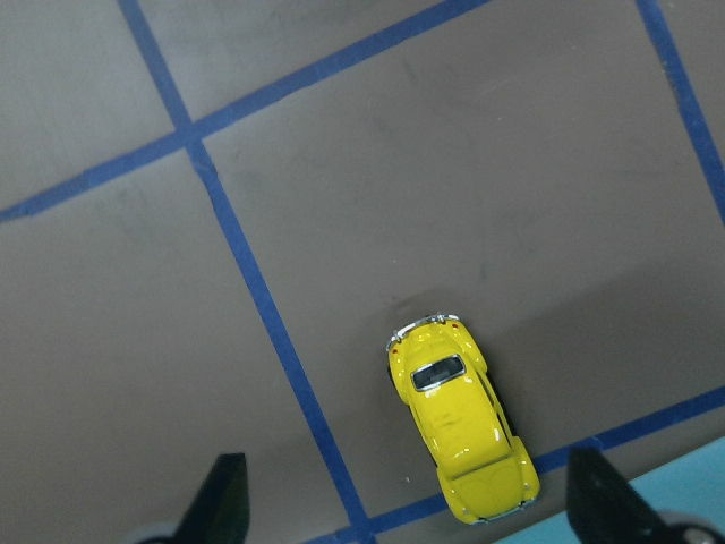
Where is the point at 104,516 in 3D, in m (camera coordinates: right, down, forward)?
(-0.152, 0.143, 0.307)

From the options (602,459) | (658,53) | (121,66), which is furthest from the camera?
(121,66)

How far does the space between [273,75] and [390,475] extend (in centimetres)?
22.5

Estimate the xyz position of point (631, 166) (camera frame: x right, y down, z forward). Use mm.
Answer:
(135, -54, 266)

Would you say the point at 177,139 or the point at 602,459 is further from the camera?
the point at 177,139

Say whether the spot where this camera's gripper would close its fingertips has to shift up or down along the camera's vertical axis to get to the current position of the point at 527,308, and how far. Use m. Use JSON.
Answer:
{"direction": "up", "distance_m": 0.038}

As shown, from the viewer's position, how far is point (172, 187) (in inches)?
11.26

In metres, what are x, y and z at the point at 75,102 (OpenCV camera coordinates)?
(-0.158, -0.092, 0.286)

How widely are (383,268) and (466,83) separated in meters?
0.10

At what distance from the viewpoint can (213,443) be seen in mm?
297

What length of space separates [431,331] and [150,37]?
0.21 m

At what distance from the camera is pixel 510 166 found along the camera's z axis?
27.0 cm

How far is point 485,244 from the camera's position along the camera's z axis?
0.903 ft

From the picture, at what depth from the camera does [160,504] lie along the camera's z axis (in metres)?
0.30

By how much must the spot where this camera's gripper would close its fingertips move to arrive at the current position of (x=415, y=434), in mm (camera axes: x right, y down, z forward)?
(16, 32, 129)

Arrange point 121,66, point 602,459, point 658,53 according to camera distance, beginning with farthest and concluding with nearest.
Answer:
point 121,66, point 658,53, point 602,459

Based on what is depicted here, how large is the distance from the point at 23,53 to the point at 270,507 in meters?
0.29

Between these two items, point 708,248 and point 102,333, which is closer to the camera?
point 708,248

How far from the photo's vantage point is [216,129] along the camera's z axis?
11.07 inches

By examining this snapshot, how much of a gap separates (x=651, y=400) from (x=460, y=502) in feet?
0.37

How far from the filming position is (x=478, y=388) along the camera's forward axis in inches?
9.80

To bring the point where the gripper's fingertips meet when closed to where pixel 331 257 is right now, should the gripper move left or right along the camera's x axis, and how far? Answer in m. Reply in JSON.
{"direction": "left", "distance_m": 0.030}

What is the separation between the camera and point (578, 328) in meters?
0.28

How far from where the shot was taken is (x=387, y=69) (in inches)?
10.67

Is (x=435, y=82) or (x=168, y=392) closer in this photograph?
(x=435, y=82)

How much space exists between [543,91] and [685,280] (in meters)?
0.12

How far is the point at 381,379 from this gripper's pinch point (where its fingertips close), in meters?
0.13
